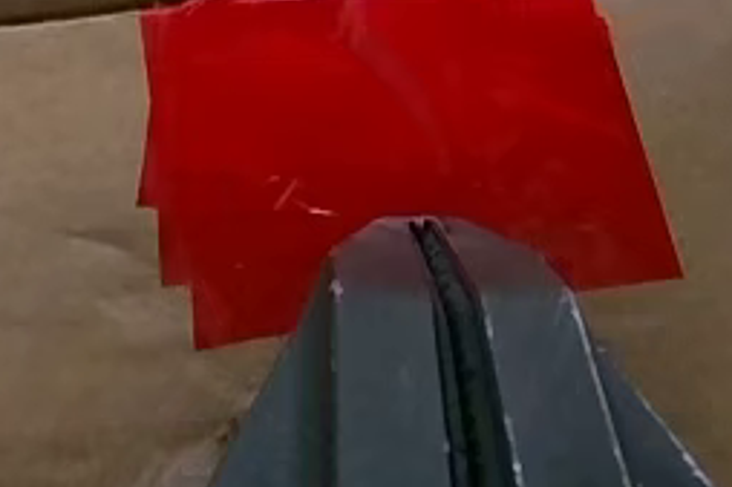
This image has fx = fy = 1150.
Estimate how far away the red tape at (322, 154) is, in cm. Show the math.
True span ≈ 4.9 cm
Opposite edges: (142, 181), (633, 108)
Span in pixels = sqrt((633 - 142)^2 + (181 - 108)^2) = 496 px
Depth = focal length * true span / span in pixels = 1150 * 4.9 / 496 = 11.4 cm
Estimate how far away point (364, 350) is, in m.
0.07
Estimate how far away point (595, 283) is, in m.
0.10
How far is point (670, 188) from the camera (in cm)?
10.7
